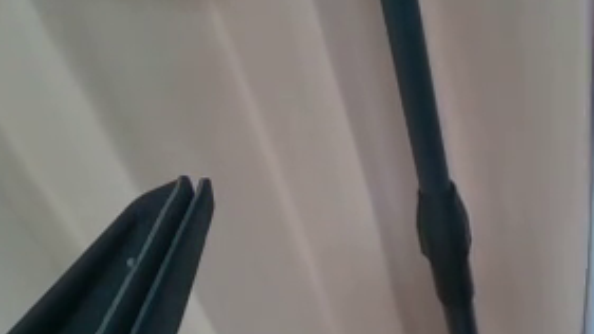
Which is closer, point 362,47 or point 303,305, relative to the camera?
point 362,47

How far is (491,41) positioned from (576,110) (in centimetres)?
9.7

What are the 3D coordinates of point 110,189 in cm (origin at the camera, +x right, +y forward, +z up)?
(-15.8, 63.0, -2.1)

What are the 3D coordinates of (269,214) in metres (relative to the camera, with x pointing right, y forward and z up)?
(-0.026, 0.696, -0.047)

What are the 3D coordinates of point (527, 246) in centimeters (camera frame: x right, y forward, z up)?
(24.3, 70.7, -8.3)

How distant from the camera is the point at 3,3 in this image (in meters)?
0.531

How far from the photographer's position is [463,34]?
0.588 metres

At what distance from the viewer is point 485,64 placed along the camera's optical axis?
594mm

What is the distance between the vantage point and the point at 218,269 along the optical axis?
687 millimetres

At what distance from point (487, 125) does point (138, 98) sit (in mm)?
303

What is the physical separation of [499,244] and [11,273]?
0.491m

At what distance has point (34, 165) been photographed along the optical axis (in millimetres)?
651

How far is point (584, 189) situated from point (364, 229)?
0.216 m

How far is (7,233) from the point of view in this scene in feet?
2.275

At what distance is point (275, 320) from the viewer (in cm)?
76.8

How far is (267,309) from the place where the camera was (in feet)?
2.473

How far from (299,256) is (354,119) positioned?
0.199m

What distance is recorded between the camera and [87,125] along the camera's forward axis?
1.920 ft

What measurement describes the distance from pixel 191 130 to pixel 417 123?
27.7 cm
